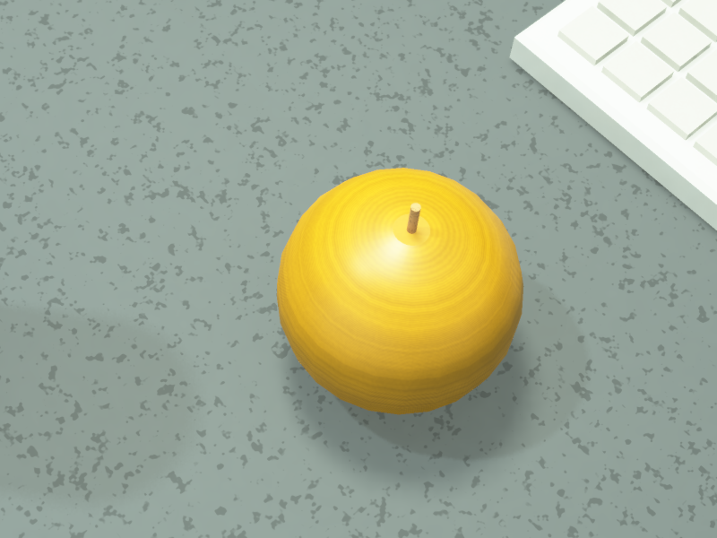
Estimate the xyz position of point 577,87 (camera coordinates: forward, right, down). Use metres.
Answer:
(0.444, 0.069, -0.057)

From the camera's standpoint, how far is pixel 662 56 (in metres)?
0.449

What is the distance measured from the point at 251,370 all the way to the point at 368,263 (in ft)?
0.215

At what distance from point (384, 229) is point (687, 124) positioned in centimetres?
12.8

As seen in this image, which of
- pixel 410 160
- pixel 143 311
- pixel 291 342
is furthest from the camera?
pixel 410 160

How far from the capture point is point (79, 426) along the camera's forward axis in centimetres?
38.5

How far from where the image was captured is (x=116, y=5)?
0.463 metres

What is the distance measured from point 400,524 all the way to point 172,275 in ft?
0.326

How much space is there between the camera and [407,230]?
1.157ft

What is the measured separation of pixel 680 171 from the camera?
16.90 inches

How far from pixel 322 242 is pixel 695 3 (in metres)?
0.176

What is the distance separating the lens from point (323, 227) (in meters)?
0.360

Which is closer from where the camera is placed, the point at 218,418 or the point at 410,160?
the point at 218,418

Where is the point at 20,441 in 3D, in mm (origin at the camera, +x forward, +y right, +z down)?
(382, -91, 47)

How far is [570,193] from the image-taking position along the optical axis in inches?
17.22

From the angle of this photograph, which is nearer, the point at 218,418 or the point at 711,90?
the point at 218,418

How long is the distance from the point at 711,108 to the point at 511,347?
0.102 m

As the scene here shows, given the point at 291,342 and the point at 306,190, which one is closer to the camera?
the point at 291,342

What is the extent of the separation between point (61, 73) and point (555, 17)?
15.9cm

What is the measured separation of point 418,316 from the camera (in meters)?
0.348

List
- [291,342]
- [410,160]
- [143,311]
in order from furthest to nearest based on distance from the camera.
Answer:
1. [410,160]
2. [143,311]
3. [291,342]

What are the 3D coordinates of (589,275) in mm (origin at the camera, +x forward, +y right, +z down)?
(422, 69, 2)

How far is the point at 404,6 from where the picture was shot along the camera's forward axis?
47.2cm
